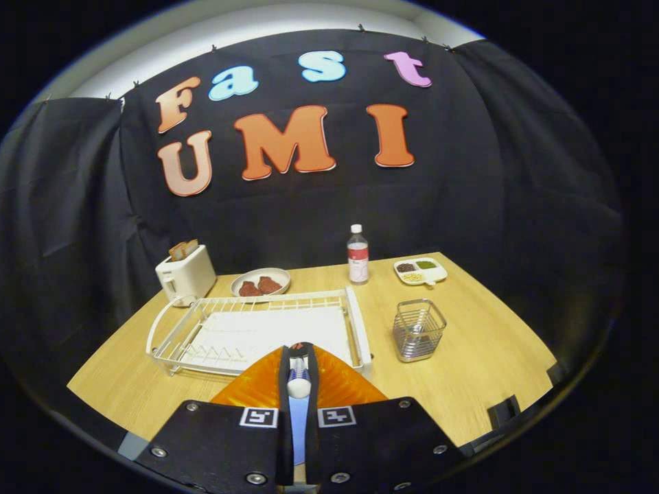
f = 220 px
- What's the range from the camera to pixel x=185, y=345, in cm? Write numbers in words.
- Thirty-eight centimetres.
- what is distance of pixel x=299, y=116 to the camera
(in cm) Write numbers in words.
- Sixty-nine centimetres.
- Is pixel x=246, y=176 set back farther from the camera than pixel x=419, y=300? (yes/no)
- Yes.
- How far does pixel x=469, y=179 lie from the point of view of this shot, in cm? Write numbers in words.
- Seventy-four centimetres.
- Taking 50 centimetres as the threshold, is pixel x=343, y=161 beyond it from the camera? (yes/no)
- Yes.
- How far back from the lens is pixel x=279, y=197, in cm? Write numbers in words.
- Seventy-nine centimetres.
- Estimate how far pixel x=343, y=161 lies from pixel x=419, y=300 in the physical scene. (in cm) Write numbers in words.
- Sixty centimetres.
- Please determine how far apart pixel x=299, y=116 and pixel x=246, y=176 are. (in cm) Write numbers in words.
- Thirty-three centimetres.
